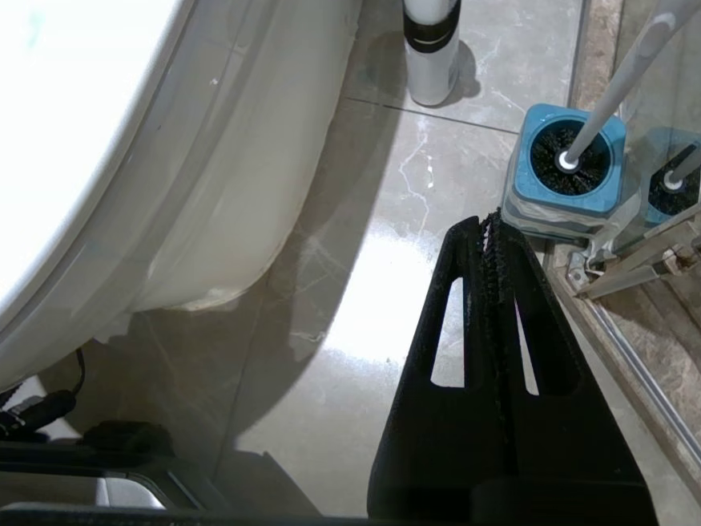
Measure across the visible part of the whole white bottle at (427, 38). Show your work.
Physical span ≈ 5.6 cm
Edges: (405, 38), (458, 38)
Span in pixels = 458 − 405 = 53 px
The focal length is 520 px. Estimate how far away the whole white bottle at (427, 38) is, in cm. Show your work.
Depth = focal length × physical span / span in pixels = 520 × 5.6 / 53 = 54.9 cm
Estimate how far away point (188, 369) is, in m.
0.610
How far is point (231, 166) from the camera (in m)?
0.431
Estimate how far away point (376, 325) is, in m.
0.618
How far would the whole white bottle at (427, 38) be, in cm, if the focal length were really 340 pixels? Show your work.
Depth = focal length × physical span / span in pixels = 340 × 5.6 / 53 = 35.9 cm
